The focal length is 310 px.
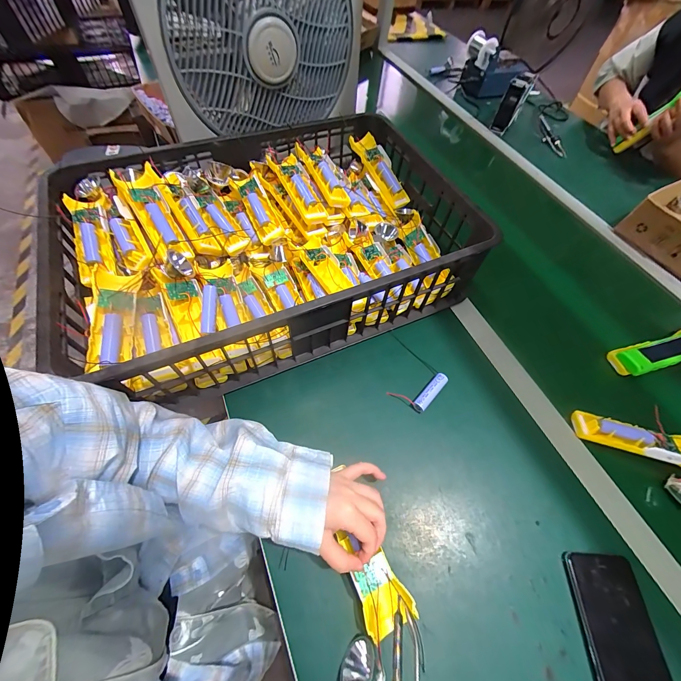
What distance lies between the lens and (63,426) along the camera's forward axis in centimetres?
24.0

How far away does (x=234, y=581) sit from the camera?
0.421 m

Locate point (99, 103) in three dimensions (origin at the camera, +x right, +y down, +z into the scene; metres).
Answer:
(-0.944, -0.926, 1.221)

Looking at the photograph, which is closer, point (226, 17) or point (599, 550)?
point (599, 550)

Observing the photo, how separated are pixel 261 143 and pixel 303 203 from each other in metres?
0.171

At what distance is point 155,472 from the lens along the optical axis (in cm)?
32.4

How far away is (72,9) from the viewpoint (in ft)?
3.787

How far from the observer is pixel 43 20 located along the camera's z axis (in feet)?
3.413

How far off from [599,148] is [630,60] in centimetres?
25.4

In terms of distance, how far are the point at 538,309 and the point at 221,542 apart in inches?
26.54

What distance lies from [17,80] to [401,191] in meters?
1.609

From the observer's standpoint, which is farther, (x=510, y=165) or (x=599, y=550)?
(x=510, y=165)

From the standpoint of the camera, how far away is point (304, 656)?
0.316 meters

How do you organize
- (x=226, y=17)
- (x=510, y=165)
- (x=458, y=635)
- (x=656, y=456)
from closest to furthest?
(x=458, y=635) → (x=656, y=456) → (x=226, y=17) → (x=510, y=165)

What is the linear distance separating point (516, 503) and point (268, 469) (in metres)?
0.311

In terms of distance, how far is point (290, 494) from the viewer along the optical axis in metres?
0.317

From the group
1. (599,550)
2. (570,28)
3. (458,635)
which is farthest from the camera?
(570,28)

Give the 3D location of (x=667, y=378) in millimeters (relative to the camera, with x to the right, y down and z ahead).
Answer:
(556, 64, 531)

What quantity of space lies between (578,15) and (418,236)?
144.5 centimetres

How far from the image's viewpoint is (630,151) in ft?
2.988

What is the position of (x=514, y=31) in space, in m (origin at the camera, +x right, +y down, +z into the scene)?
(0.690, -1.224, 1.236)

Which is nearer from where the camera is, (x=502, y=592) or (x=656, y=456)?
(x=502, y=592)

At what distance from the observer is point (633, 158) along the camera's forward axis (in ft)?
2.977
